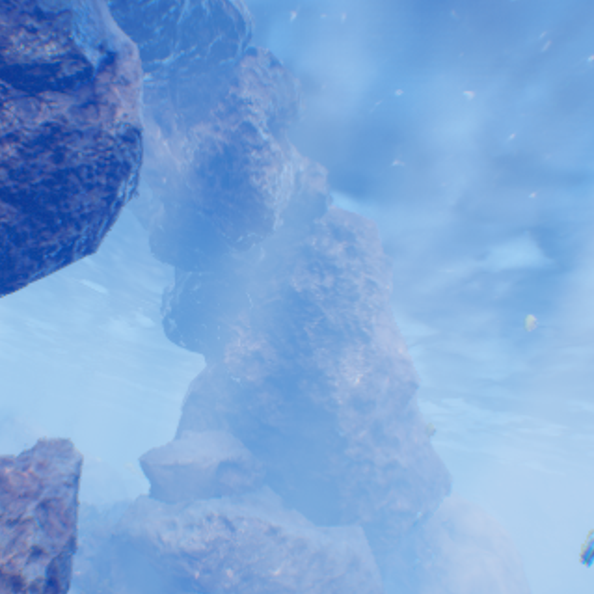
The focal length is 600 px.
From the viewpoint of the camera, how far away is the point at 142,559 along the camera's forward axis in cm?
1611

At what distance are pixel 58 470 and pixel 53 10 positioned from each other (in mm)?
5482

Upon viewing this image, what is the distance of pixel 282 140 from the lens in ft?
47.3

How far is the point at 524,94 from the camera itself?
13229 mm

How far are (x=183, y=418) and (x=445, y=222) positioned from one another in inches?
407

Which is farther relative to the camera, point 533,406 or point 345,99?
point 533,406

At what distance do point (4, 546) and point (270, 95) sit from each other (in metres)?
10.2

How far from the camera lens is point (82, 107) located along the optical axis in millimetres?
6821

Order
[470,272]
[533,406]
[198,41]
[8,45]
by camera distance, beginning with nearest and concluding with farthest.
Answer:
[8,45] → [198,41] → [470,272] → [533,406]

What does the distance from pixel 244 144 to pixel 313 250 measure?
5.76m

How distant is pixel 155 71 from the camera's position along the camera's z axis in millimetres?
11107

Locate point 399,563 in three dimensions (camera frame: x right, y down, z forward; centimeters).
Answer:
(403, 1089, 2465)

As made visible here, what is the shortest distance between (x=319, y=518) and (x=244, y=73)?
44.5 feet

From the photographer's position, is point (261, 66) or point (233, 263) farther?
point (233, 263)

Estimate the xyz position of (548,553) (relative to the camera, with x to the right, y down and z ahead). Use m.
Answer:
(19.19, 20.09, 48.60)

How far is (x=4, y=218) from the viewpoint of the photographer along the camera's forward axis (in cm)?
641

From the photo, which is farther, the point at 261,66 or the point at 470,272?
the point at 470,272

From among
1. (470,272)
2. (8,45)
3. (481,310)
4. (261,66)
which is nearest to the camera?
(8,45)

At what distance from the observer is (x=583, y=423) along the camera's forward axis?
3590 cm

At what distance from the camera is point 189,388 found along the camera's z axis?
19.7 meters

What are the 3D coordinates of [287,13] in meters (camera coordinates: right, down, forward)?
(-0.26, -5.66, 12.24)

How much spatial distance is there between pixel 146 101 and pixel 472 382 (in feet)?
84.2

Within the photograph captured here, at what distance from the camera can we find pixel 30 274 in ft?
24.0
